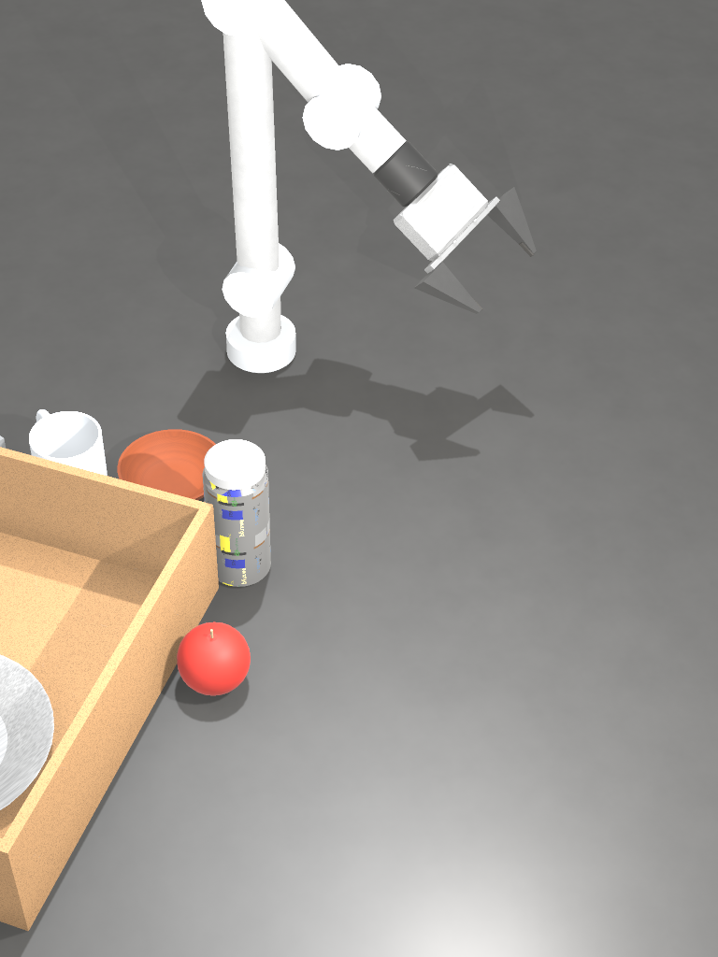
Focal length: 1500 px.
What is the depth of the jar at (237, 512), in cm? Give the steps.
True size ≈ 5.4 cm
Edge pixels: (214, 514), (269, 511)
Apparent size = √((269 − 214)² + (514 − 511)²) = 55 px
Depth = focal length × true size / apparent size = 1500 × 5.4 / 55 = 147.3 cm
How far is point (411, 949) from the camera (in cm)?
123.4
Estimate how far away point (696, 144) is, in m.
2.115
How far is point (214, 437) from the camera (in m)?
1.665
